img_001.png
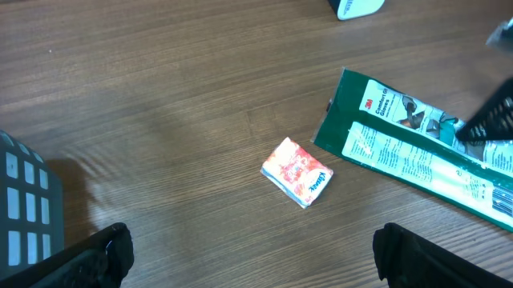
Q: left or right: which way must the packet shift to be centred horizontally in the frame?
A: left
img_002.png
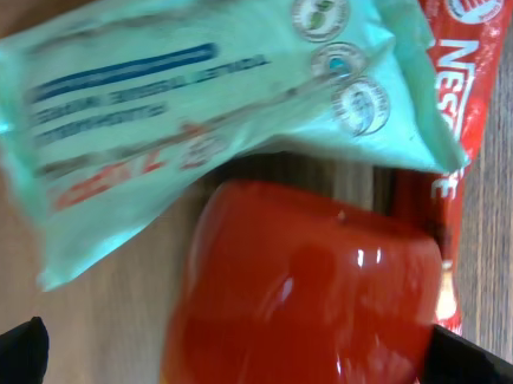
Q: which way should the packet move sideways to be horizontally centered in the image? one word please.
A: right
